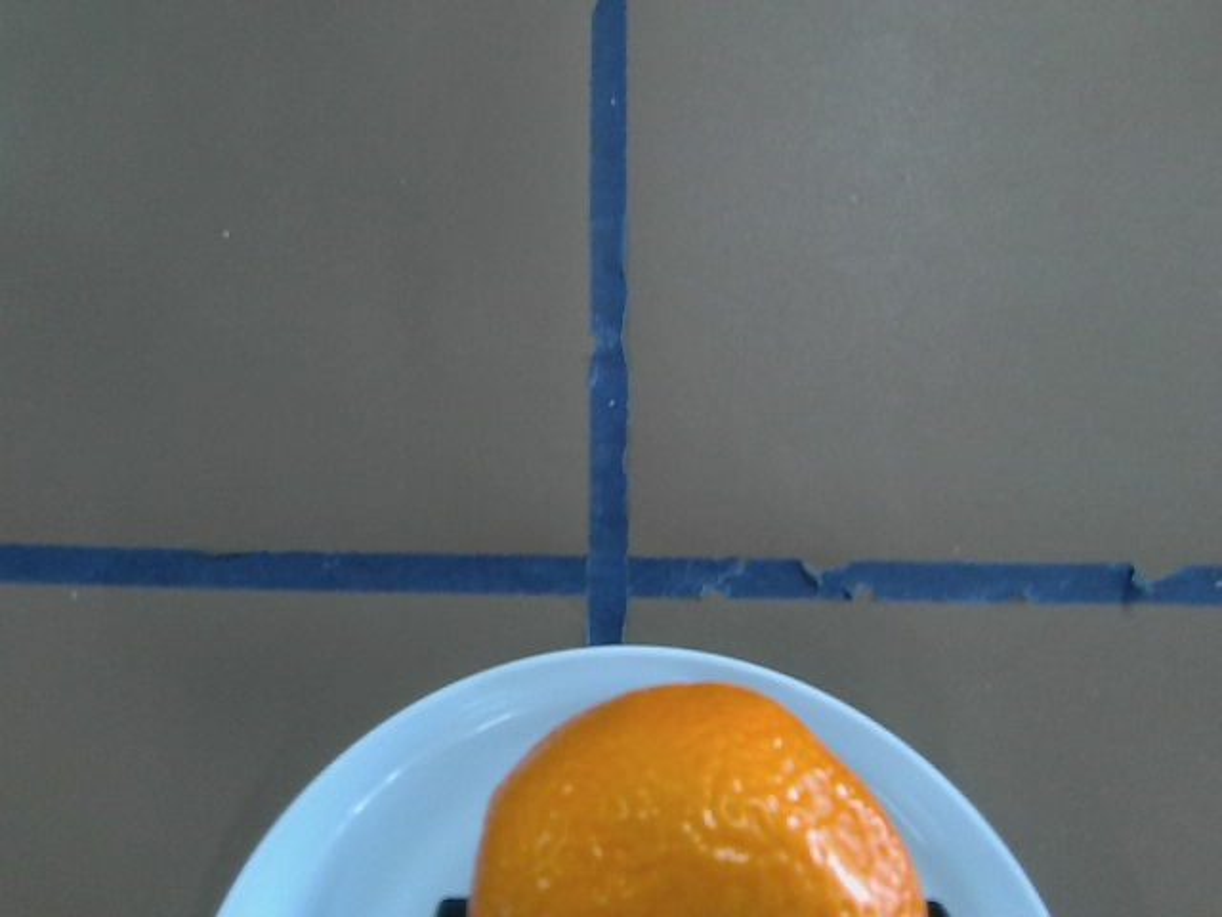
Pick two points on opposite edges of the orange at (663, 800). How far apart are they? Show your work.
Real span ≈ 6.7 cm
Edges: (493, 800), (875, 800)
Apparent span = 875 - 493 = 382 px
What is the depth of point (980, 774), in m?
0.206
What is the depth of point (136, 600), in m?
0.221
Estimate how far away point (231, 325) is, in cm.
23.5
